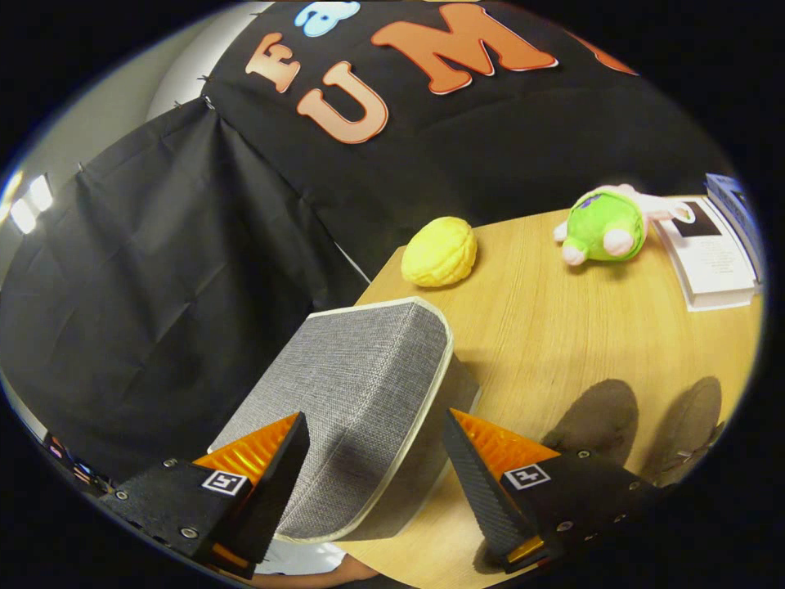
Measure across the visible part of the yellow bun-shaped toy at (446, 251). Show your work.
Actual size ~ 13.9 cm
Endpoints: (404, 251), (476, 251)
Apparent size = 476 - 404 = 72 px
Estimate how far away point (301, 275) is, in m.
0.960
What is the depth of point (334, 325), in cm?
29.3
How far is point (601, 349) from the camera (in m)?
0.220
